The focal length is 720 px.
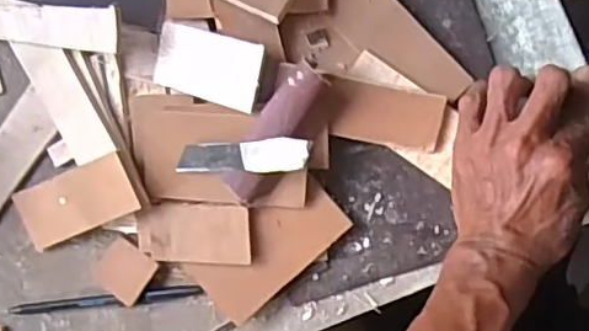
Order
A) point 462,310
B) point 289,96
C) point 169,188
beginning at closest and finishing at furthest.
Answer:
point 462,310
point 289,96
point 169,188

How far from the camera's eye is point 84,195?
1.683 ft

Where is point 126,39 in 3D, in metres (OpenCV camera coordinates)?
(-0.114, -0.085, 0.496)

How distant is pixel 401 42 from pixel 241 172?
134 millimetres

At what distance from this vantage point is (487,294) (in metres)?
0.388

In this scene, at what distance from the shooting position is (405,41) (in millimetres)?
464

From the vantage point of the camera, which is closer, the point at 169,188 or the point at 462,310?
the point at 462,310

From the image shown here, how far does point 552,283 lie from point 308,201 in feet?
2.126

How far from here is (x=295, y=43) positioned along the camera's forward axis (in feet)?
1.566

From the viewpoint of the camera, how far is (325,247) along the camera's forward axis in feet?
1.634

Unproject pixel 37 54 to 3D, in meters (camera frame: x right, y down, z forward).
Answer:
(-0.176, -0.076, 0.506)

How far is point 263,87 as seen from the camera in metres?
0.471

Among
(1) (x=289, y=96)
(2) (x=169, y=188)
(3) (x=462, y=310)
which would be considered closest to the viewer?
(3) (x=462, y=310)

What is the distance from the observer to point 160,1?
19.60 inches

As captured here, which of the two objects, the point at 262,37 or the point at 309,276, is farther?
the point at 309,276

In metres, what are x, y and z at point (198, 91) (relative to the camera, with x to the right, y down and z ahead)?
(-0.064, -0.050, 0.490)

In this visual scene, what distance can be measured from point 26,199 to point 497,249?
0.335 meters

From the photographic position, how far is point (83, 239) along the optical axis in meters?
0.541

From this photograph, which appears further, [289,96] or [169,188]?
[169,188]

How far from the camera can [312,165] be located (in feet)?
1.583

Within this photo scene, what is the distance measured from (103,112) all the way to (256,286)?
0.521 feet

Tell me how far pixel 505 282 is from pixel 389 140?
0.413ft

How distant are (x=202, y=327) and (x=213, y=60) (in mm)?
199
